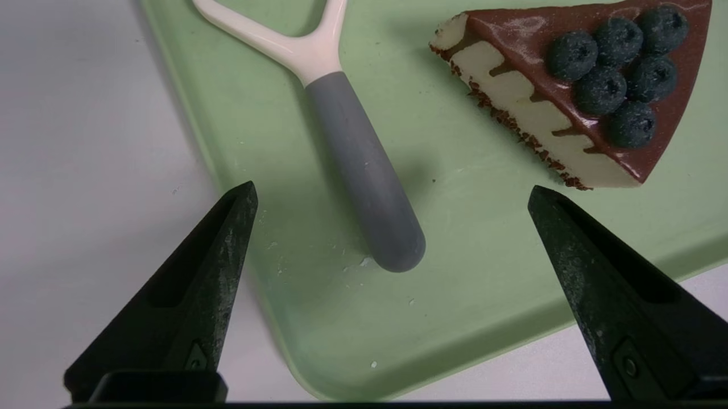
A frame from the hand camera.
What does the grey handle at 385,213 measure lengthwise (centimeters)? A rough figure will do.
9cm.
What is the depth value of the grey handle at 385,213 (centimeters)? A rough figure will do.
15cm.
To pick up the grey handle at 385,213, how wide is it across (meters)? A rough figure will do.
0.02m.
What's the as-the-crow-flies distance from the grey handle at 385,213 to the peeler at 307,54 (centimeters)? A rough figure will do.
7cm.
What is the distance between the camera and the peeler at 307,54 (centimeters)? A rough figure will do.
14cm.
